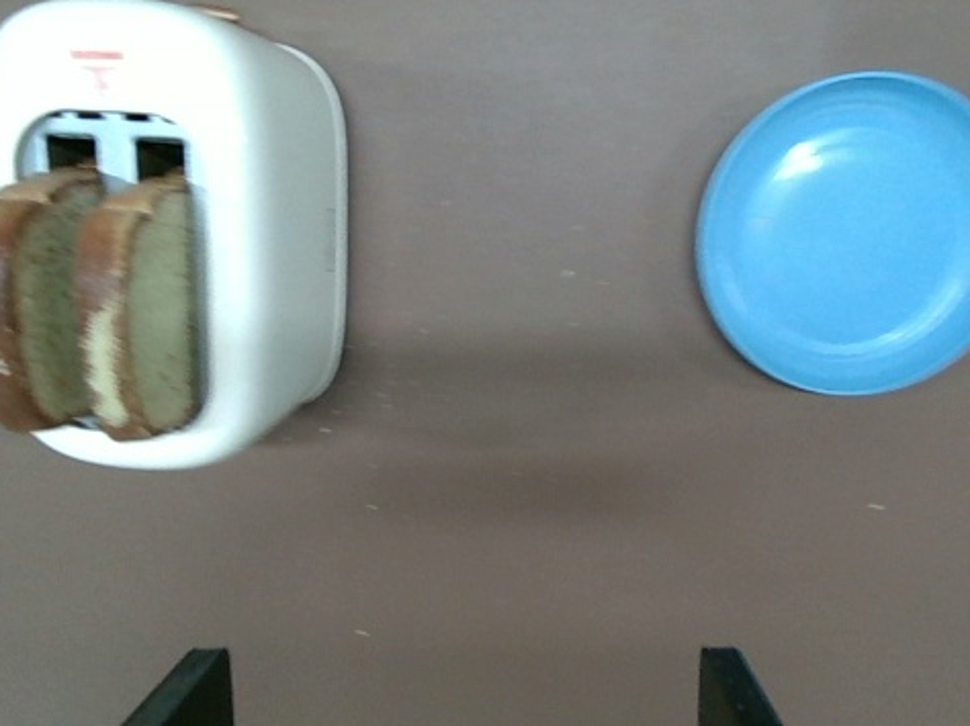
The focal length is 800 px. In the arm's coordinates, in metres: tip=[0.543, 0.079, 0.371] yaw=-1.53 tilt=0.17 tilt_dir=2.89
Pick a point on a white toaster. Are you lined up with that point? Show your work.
White toaster: at (277, 172)
Where the gripper would land: (529, 319)
Gap right in the image ≈ -0.117 m
Gap up in the image ≈ 0.099 m
Image right, in the arm's axes = (cos(yaw), sin(yaw)) = (cos(-1.53), sin(-1.53)) = (0.041, -0.999)
Image up, in the arm's axes = (-sin(yaw), cos(yaw)) = (0.999, 0.041)
Move = gap right · image right + gap up · image up = -0.117 · (0.041, -0.999) + 0.099 · (0.999, 0.041) = (0.094, 0.121) m
New position = tip + move = (0.543, 0.079) + (0.094, 0.121) = (0.637, 0.200) m
Length of the move = √(0.094² + 0.121²) = 0.153 m
Lined up (within 0.02 m)? 0.153 ≥ 0.02, so no
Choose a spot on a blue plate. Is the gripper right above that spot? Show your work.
Blue plate: at (864, 234)
Where the gripper would land: (529, 319)
Gap right in the image ≈ 0.214 m
Gap up in the image ≈ 0.053 m
Image right, in the arm's axes = (cos(yaw), sin(yaw)) = (cos(-1.53), sin(-1.53)) = (0.041, -0.999)
Image up, in the arm's axes = (-sin(yaw), cos(yaw)) = (0.999, 0.041)
Move = gap right · image right + gap up · image up = 0.214 · (0.041, -0.999) + 0.053 · (0.999, 0.041) = (0.062, -0.212) m
New position = tip + move = (0.543, 0.079) + (0.062, -0.212) = (0.605, -0.133) m
Length of the move = √(0.062² + (-0.212)²) = 0.221 m
Lined up (within 0.02 m)? 0.221 ≥ 0.02, so no
